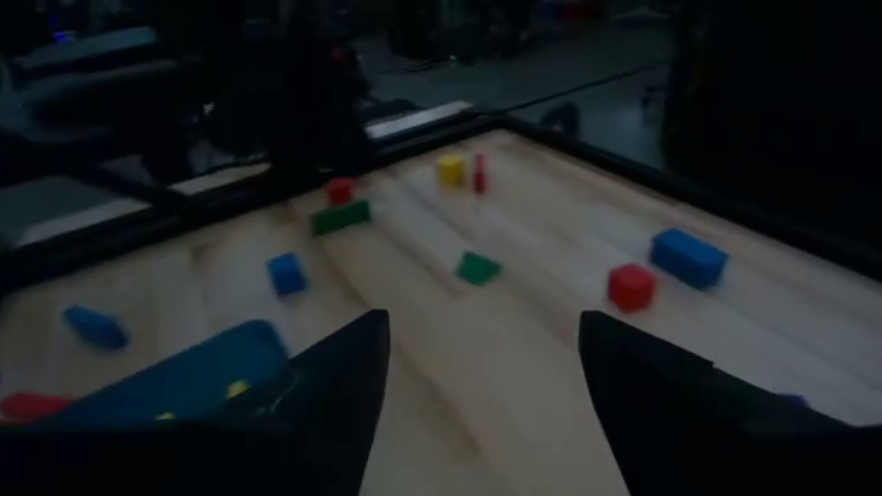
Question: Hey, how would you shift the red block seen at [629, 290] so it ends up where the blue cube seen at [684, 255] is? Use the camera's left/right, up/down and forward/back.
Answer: 65 mm right / 29 mm up / 31 mm forward

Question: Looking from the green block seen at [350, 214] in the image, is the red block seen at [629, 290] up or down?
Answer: down

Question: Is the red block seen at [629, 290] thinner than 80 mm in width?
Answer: yes

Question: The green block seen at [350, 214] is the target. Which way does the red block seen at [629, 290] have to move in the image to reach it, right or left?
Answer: left

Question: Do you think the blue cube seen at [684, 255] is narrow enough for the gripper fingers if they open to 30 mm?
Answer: no

